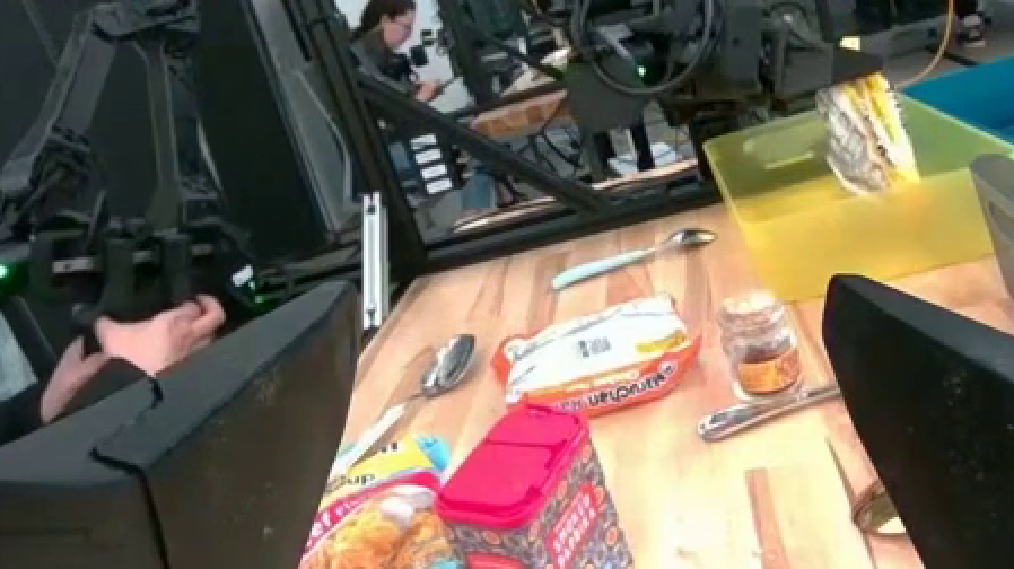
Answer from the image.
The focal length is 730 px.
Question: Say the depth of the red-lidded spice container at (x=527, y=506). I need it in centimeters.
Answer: 27.8 cm

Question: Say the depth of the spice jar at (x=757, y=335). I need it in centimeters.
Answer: 40.8 cm

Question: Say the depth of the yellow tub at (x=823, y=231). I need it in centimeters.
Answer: 49.7 cm

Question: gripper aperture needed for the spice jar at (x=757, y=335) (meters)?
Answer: 0.040 m

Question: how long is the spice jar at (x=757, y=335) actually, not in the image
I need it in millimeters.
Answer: 57 mm

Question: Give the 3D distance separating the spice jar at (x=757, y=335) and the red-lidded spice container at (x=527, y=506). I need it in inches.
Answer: 7.3 in

